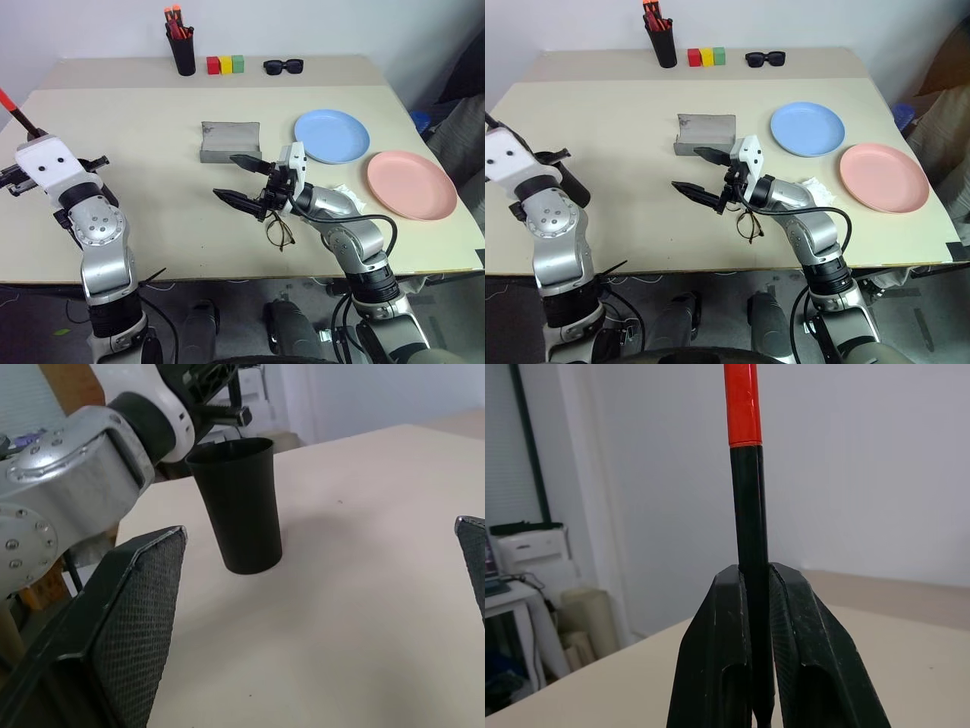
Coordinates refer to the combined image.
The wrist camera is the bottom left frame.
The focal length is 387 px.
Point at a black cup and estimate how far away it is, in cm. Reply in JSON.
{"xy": [237, 505], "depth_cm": 31.5}
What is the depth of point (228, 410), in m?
0.27
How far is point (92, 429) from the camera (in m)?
0.20
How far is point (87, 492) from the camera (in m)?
0.20
